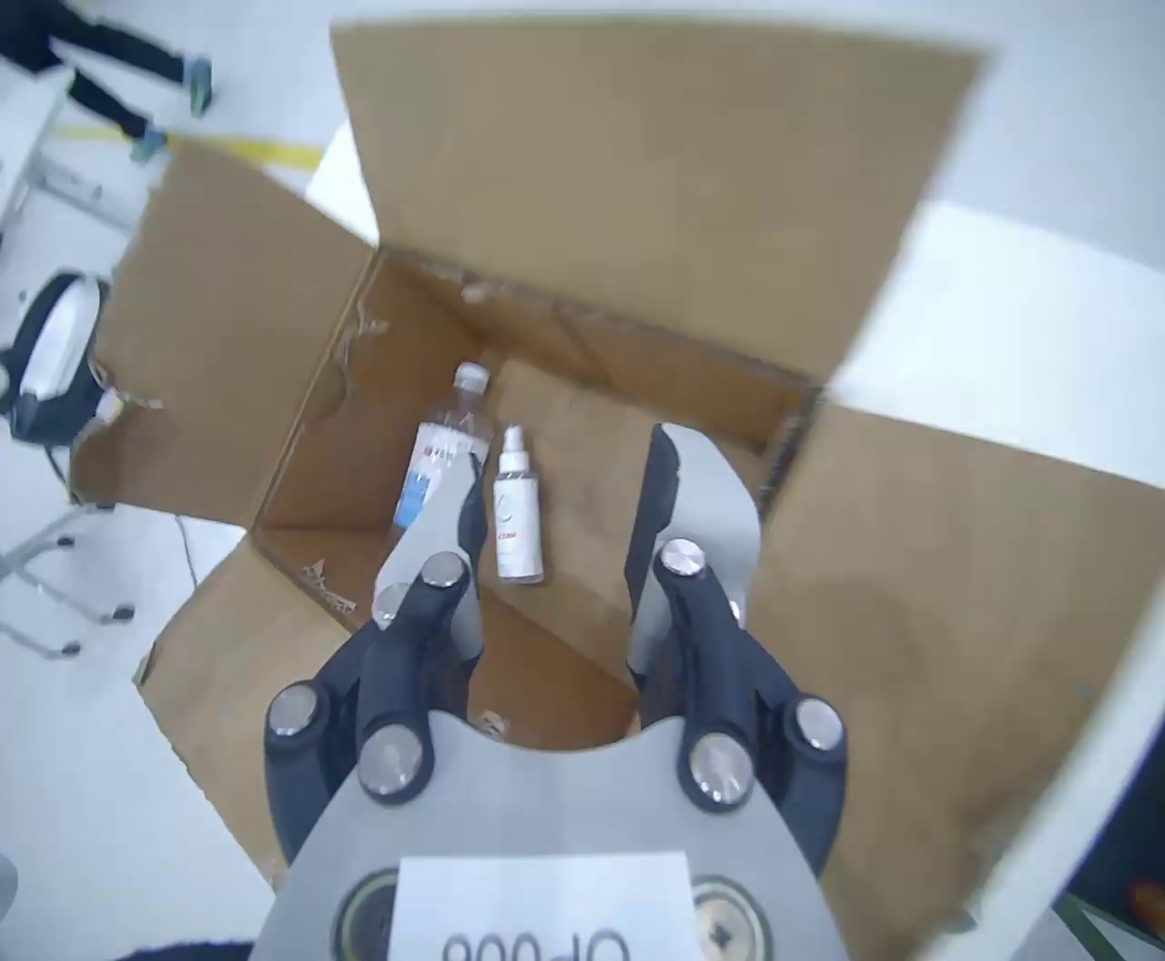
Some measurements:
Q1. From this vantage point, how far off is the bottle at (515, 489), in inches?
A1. 14.7 in

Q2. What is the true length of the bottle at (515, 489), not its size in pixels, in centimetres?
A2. 13.4 cm

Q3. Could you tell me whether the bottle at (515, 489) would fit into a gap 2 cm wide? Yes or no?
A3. No

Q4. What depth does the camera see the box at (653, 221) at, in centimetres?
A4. 19.5 cm

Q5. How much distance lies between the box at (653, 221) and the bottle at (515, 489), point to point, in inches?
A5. 9.3 in

